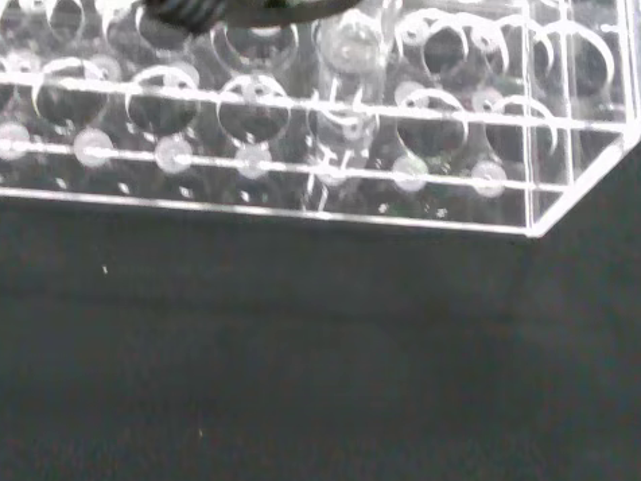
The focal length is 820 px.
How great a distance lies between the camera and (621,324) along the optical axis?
0.248 metres

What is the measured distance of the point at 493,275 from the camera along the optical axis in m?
0.249

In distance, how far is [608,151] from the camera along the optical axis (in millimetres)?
201

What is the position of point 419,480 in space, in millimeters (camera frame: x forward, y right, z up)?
(225, 27, -65)

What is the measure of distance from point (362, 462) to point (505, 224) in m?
0.085

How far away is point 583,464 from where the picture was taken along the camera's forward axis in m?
0.231

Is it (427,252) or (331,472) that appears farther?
(427,252)

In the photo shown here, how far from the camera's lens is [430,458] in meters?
0.227

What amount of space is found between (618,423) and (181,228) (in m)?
0.138

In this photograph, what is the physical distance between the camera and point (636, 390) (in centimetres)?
24.1

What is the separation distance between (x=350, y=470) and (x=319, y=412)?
0.018 meters

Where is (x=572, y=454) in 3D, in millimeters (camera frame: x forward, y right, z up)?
(232, 70, -60)

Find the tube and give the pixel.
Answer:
[352, 82]

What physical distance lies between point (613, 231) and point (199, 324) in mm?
130

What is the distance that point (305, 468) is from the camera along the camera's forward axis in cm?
22.3

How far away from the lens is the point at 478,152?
0.808 ft
